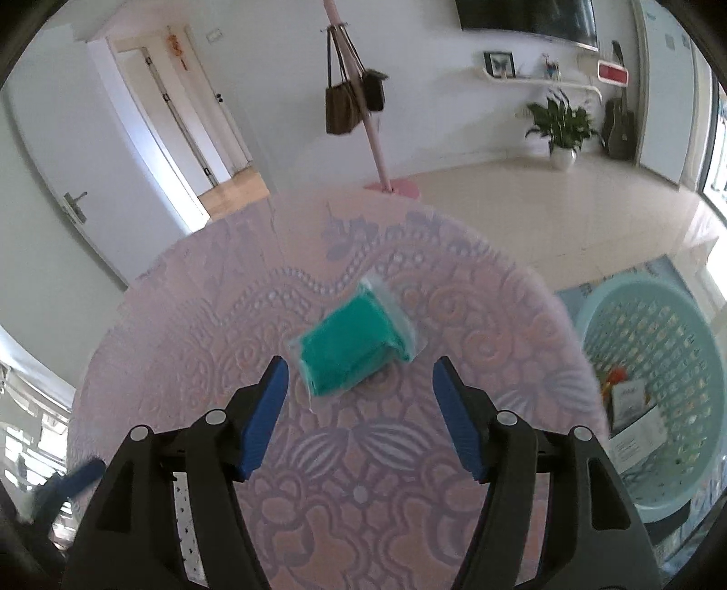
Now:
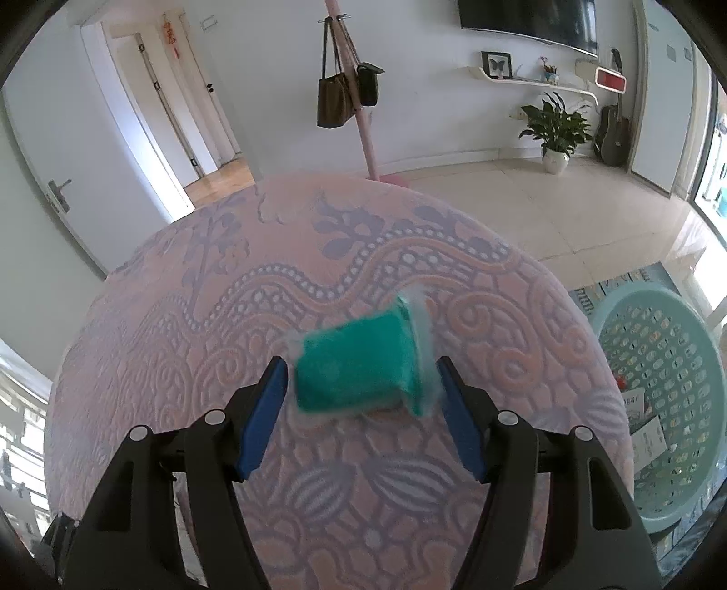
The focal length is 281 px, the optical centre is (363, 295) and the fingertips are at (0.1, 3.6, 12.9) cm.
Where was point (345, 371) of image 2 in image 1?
[341, 356]
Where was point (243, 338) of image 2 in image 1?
[259, 330]
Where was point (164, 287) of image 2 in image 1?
[187, 292]
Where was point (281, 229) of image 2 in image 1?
[291, 237]
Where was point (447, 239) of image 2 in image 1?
[431, 240]
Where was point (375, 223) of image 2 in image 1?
[371, 229]
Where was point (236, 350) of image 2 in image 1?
[253, 340]
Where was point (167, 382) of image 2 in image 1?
[192, 370]
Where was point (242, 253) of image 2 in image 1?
[258, 260]
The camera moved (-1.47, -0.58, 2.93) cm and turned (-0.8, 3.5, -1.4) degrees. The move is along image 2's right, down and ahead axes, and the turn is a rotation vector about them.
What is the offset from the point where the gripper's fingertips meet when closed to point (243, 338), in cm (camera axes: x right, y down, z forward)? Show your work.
In image 1: (259, 330)
Lens distortion: too large to triangulate
Estimated depth ≈ 16.0 cm
Right of the camera ≈ -7.3 cm
Down from the camera ≈ 2.6 cm
From the fingertips = (right, down, depth) − fingertips = (-7.3, 2.6, 16.0) − (0.1, 3.6, 12.9) = (-7.4, -1.0, 3.1) cm
If I closed now, would that point be between the fingertips? no
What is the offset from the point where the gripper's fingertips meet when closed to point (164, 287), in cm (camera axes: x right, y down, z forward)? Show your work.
In image 1: (187, 292)
Lens distortion: too large to triangulate
Estimated depth ≈ 21.4 cm
Right of the camera ≈ -18.5 cm
Down from the camera ≈ -0.7 cm
From the fingertips = (right, down, depth) − fingertips = (-18.5, -0.7, 21.4) − (0.1, 3.6, 12.9) = (-18.6, -4.3, 8.5) cm
If I closed now, would that point be between the fingertips? no
